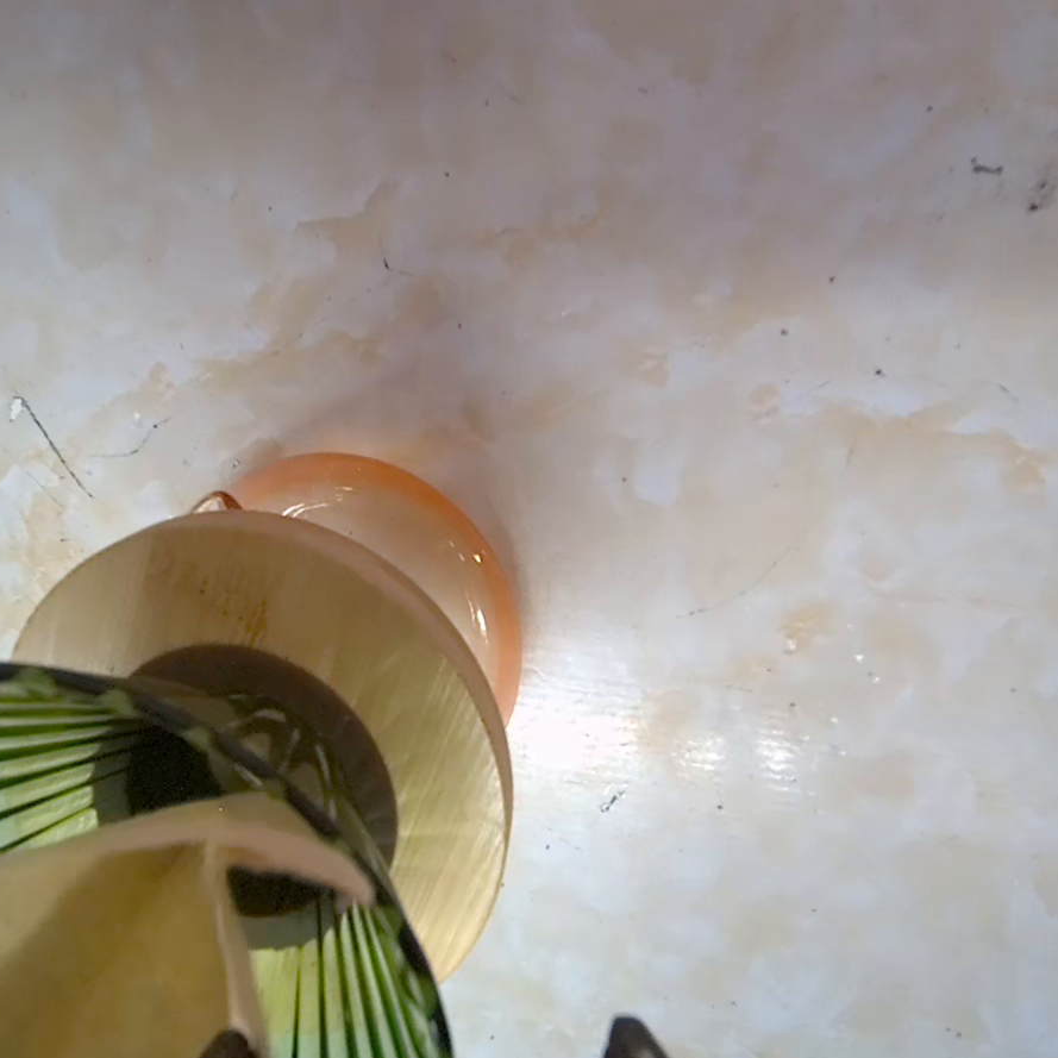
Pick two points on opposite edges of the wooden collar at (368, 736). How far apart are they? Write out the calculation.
True size: about 8.5 cm
Opposite edges: (112, 544), (508, 841)
Apparent size = sqrt((508 - 112)^2 + (841 - 544)^2) = 495 px
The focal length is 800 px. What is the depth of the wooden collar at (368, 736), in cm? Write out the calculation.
Depth = focal length * true size / apparent size = 800 * 8.5 / 495 = 13.7 cm
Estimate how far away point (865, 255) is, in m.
0.190
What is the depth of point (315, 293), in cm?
21.7
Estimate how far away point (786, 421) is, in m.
0.204
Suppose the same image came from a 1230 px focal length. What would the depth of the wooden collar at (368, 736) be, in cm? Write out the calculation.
Depth = focal length * true size / apparent size = 1230 * 8.5 / 495 = 21.1 cm
